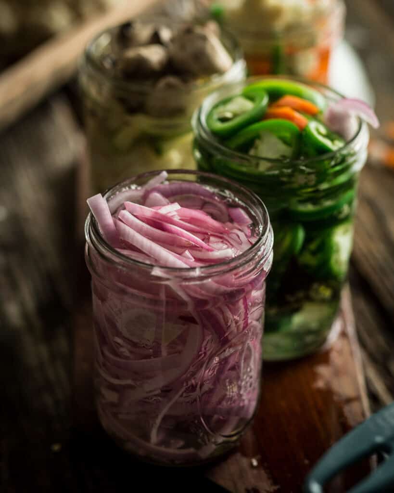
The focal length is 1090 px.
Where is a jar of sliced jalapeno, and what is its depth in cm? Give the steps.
Location: (293, 192)
Opposite edges: (272, 76), (319, 346)
Span in the image = sqrt((319 - 272)^2 + (346 - 76)^2) = 274 px
Actual span: about 13.1 cm
Distance from the camera = focal length * actual span / span in the image = 1090 * 13.1 / 274 = 52.1 cm
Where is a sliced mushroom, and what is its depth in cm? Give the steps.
Location: (198, 52)
Opposite edges: (170, 43), (232, 63)
Span in the image = sqrt((232 - 170)^2 + (63 - 43)^2) = 65 px
Actual span: about 3.5 cm
Distance from the camera = focal length * actual span / span in the image = 1090 * 3.5 / 65 = 58.7 cm
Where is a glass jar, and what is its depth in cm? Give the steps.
Location: (180, 340)
Opposite edges: (166, 464), (197, 172)
Span in the image = sqrt((197 - 166)^2 + (464 - 172)^2) = 294 px
Actual span: about 12.7 cm
Distance from the camera = focal length * actual span / span in the image = 1090 * 12.7 / 294 = 47.1 cm
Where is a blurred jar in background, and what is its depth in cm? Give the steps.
Location: (150, 93)
Opposite edges: (91, 184), (208, 21)
Span in the image = sqrt((208 - 91)^2 + (184 - 21)^2) = 201 px
Actual span: about 10.9 cm
Distance from the camera = focal length * actual span / span in the image = 1090 * 10.9 / 201 = 59.1 cm
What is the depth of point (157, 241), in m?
0.457
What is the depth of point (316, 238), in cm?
52.4
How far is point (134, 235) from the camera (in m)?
0.456
